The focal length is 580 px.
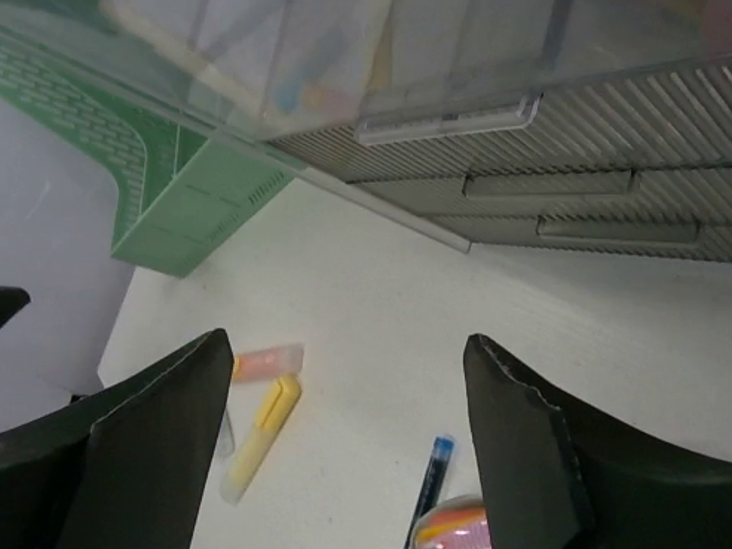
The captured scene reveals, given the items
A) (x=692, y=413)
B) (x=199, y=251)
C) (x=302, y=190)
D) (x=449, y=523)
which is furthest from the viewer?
(x=199, y=251)

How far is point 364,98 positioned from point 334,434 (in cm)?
28.3

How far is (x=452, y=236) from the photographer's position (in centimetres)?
35.0

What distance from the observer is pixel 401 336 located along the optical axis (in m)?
0.388

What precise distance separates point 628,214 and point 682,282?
6.7 centimetres

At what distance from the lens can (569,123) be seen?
6.21 inches

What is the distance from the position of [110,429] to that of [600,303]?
0.253m

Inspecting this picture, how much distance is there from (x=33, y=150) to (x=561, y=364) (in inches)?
29.31

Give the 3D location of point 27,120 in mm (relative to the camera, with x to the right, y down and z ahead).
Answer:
(-438, -199, 752)

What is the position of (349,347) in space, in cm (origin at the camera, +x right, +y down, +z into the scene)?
(-1.2, 5.4, 42.5)

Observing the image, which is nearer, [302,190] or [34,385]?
[302,190]

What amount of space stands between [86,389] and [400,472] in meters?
0.691

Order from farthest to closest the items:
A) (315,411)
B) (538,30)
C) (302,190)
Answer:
(302,190)
(315,411)
(538,30)

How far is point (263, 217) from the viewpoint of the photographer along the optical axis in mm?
589

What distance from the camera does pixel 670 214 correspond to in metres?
0.202

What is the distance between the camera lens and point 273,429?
457 millimetres

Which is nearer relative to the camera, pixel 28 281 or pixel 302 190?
pixel 302 190

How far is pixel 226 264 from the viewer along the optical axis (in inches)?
24.61

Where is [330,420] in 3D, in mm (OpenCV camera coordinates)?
(-26, 106, 419)

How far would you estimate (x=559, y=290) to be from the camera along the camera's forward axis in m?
0.306

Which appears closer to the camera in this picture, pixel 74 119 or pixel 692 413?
pixel 692 413

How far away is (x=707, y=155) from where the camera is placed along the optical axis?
0.498ft

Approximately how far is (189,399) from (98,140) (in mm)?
705
